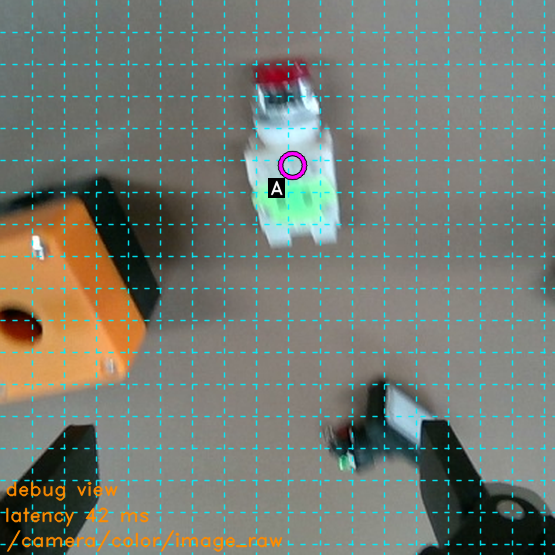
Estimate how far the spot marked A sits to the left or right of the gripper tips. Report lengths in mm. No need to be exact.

9 millimeters right, more or less.

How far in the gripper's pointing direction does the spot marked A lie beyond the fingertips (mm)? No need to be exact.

78 millimeters from the fingertips.

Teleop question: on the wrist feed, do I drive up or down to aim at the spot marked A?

It's up.

